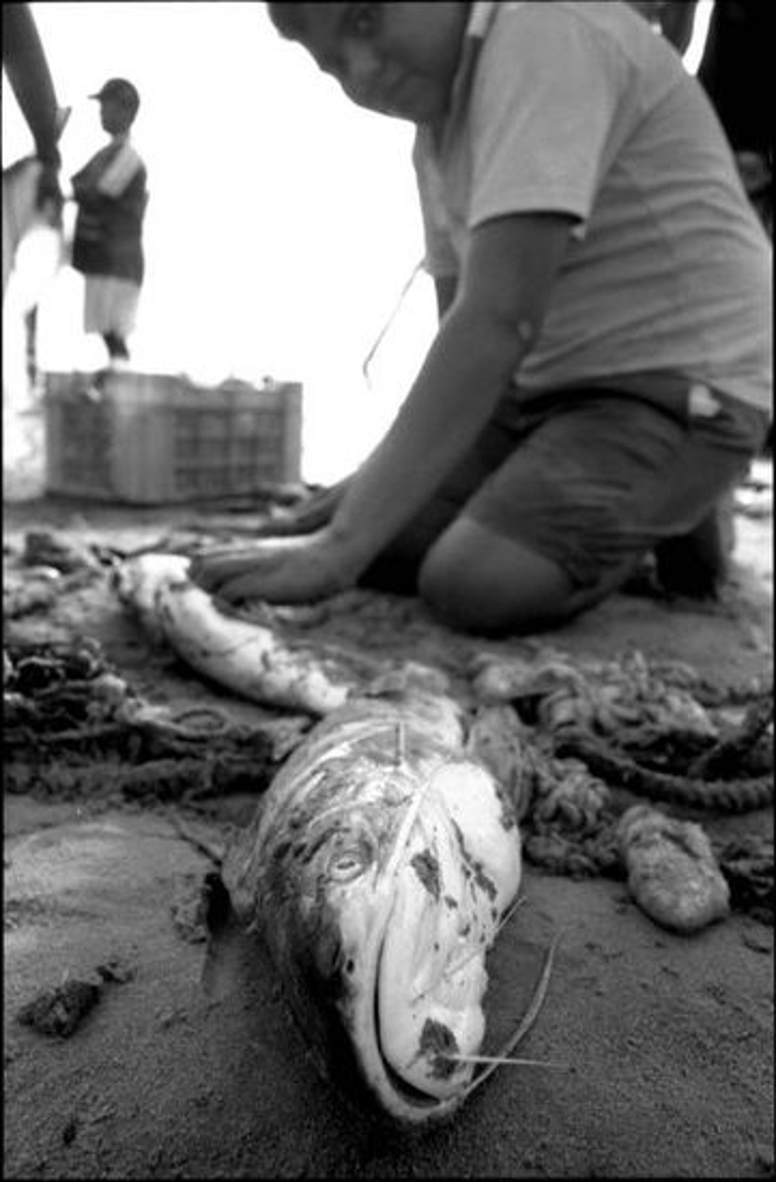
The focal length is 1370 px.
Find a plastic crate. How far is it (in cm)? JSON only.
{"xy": [168, 437], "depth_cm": 255.7}
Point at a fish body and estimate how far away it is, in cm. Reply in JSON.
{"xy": [357, 856], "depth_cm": 87.9}
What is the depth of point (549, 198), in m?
1.428
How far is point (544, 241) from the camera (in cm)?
144.8
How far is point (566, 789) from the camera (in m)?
1.215
